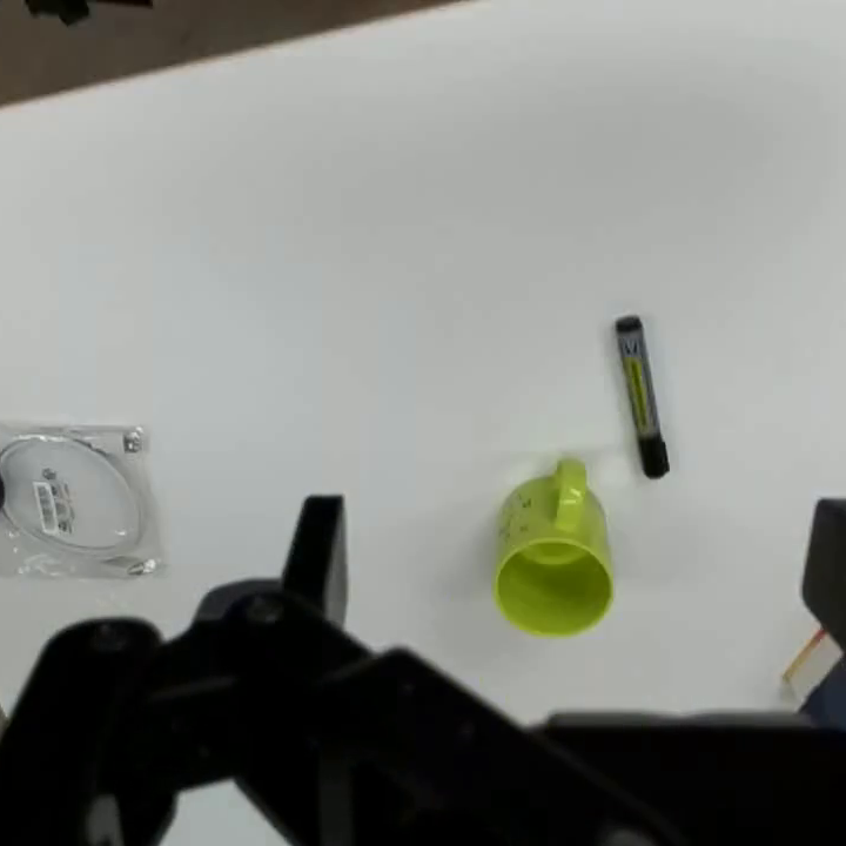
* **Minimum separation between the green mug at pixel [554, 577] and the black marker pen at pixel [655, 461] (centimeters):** 4.1
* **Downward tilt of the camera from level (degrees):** 64
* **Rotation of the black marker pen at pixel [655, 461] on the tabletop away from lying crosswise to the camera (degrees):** 74
